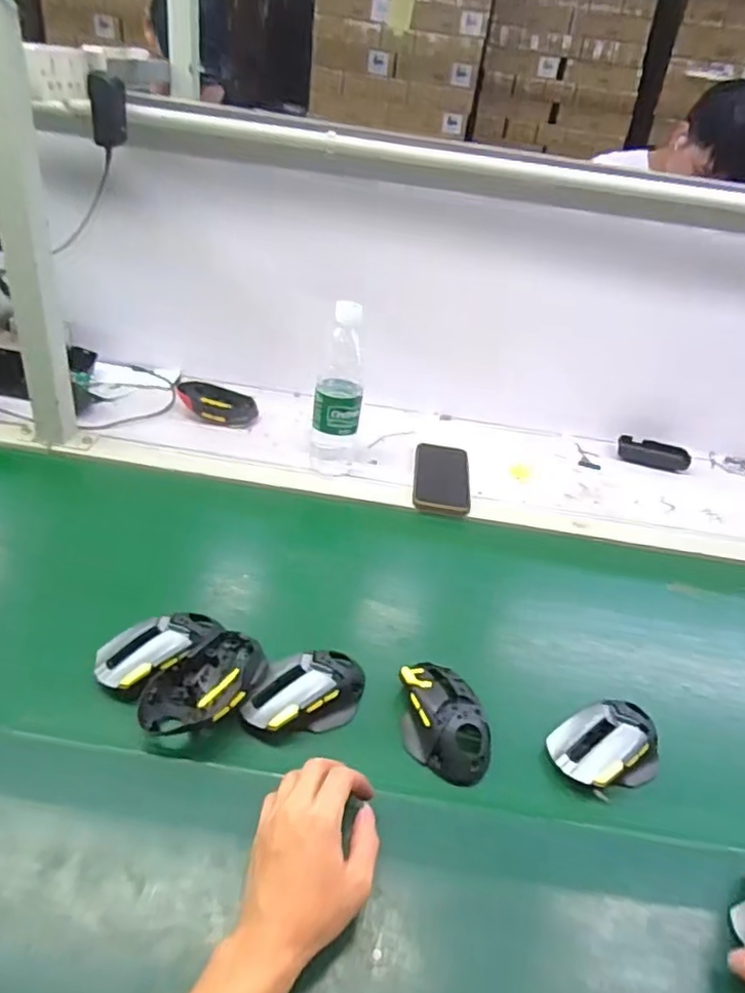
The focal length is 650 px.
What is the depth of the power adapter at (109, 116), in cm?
81.1
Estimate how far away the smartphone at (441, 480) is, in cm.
92.9
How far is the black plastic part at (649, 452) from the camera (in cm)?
104.8
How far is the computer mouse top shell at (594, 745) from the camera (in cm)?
57.9
